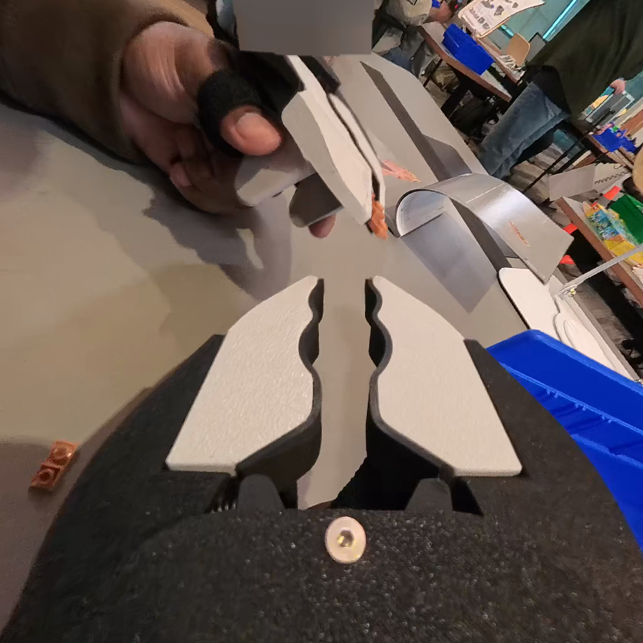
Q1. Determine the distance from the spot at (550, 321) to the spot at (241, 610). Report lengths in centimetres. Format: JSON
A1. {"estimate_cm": 45}

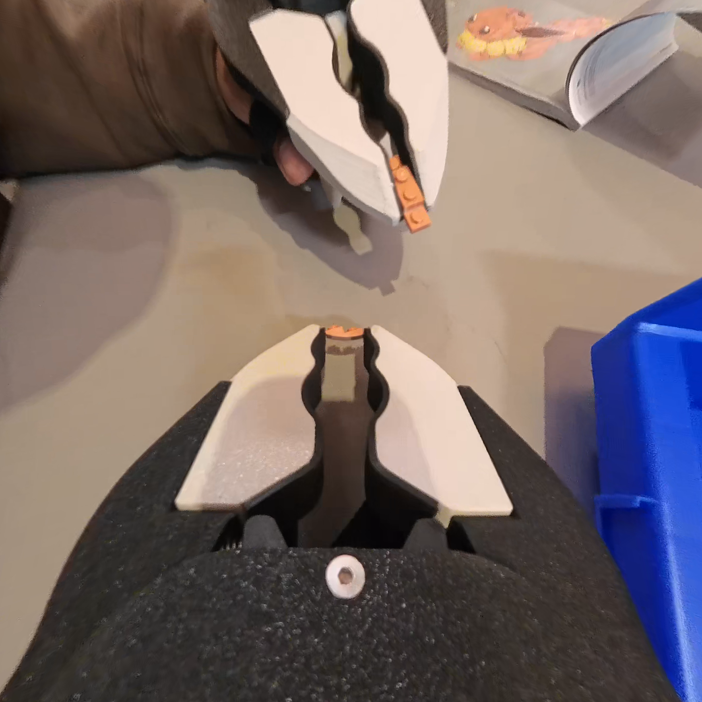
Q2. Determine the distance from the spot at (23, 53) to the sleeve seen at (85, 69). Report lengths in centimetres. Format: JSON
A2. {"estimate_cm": 4}

